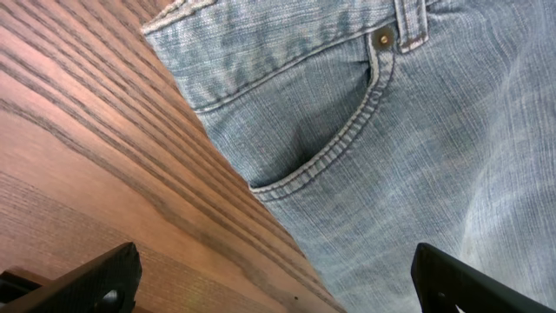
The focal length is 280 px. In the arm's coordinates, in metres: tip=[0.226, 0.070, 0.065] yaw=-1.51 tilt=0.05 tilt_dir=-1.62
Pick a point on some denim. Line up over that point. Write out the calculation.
Denim: at (387, 143)
Going straight down, the gripper lands at: (270, 162)
Offset right in the picture ≈ 0.065 m
Offset up in the picture ≈ 0.010 m
Picture right, in the arm's axes = (cos(yaw), sin(yaw)) = (cos(-1.51), sin(-1.51)) = (0.061, -0.998)
Picture up, in the arm's axes = (-sin(yaw), cos(yaw)) = (0.998, 0.061)
Move = offset right * picture right + offset up * picture up = 0.065 * (0.061, -0.998) + 0.010 * (0.998, 0.061) = (0.014, -0.064) m
Goal = tip + move = (0.226, 0.070) + (0.014, -0.064) = (0.240, 0.006) m
Distance to move = sqrt(0.014^2 + (-0.064)^2) = 0.066 m
Already lined up (within 0.02 m)? 0.066 >= 0.02, so no
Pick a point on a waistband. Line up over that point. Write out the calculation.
Waistband: at (227, 43)
Going straight down, the gripper lands at: (270, 162)
Offset right in the picture ≈ -0.020 m
Offset up in the picture ≈ 0.062 m
Picture right, in the arm's axes = (cos(yaw), sin(yaw)) = (cos(-1.51), sin(-1.51)) = (0.061, -0.998)
Picture up, in the arm's axes = (-sin(yaw), cos(yaw)) = (0.998, 0.061)
Move = offset right * picture right + offset up * picture up = -0.020 * (0.061, -0.998) + 0.062 * (0.998, 0.061) = (0.061, 0.024) m
Goal = tip + move = (0.226, 0.070) + (0.061, 0.024) = (0.287, 0.094) m
Distance to move = sqrt(0.061^2 + 0.024^2) = 0.066 m
Already lined up (within 0.02 m)? 0.066 >= 0.02, so no
